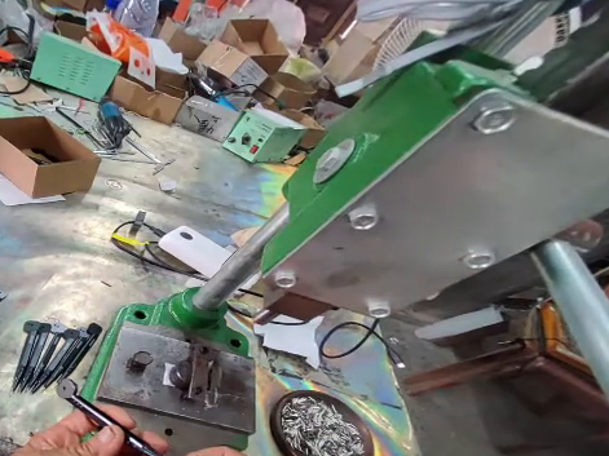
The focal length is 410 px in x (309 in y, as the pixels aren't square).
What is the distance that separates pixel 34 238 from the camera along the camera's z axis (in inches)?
17.94

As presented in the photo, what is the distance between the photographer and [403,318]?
6.204ft

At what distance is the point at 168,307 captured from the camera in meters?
0.441

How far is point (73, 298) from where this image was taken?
0.407 metres

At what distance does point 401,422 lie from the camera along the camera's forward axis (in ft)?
1.753

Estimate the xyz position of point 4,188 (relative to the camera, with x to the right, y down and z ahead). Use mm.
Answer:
(-391, -89, 484)

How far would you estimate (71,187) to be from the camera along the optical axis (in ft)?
1.833

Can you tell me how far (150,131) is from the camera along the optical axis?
87.5 centimetres

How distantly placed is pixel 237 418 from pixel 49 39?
0.902 meters

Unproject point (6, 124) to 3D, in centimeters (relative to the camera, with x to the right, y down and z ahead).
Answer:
(-44.3, -23.1, 57.4)

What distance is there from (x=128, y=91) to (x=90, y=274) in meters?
0.630

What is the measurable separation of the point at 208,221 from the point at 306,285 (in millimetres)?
513

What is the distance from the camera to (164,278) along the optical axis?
0.513m

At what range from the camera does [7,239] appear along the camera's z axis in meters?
0.425

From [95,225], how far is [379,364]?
48.0 cm

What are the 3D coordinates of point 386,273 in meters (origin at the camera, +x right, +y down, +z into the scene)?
(0.037, 0.031, 0.227)
